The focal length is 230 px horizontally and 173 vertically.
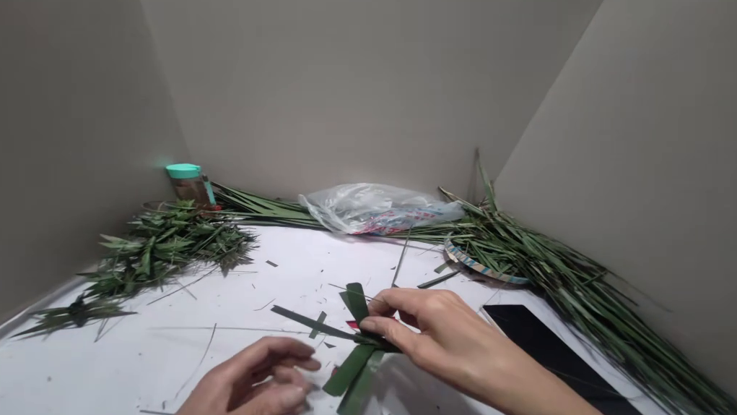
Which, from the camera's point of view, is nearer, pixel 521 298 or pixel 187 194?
pixel 521 298

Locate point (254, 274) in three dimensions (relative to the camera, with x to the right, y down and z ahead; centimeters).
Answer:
(-20.5, 16.0, 37.7)

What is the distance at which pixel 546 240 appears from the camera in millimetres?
479

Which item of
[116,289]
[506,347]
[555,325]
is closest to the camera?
[506,347]

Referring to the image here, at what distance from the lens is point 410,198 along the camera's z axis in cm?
61.1

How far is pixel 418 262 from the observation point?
0.48 metres

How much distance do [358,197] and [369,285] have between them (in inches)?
9.12

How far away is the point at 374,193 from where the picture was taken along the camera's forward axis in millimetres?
509

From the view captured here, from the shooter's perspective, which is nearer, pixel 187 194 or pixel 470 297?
pixel 470 297

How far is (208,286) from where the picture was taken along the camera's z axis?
0.34 metres

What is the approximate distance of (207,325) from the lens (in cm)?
27.1

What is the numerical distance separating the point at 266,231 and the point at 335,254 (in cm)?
19.0

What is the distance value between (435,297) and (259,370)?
180 mm

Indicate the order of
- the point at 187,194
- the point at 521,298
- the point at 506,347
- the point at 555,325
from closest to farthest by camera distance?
the point at 506,347, the point at 555,325, the point at 521,298, the point at 187,194

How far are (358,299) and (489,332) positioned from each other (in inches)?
3.81

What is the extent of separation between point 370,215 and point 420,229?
13.2 cm

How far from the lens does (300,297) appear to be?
1.129ft

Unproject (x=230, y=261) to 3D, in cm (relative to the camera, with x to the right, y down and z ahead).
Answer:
(-25.5, 13.1, 38.3)

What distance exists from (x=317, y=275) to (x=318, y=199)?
23.2 centimetres

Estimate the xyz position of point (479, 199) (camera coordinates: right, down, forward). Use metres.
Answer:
(0.299, -0.026, 0.674)

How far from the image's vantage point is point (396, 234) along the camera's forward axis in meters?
0.55

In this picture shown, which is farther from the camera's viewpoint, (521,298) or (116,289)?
(521,298)

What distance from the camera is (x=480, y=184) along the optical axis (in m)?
0.66
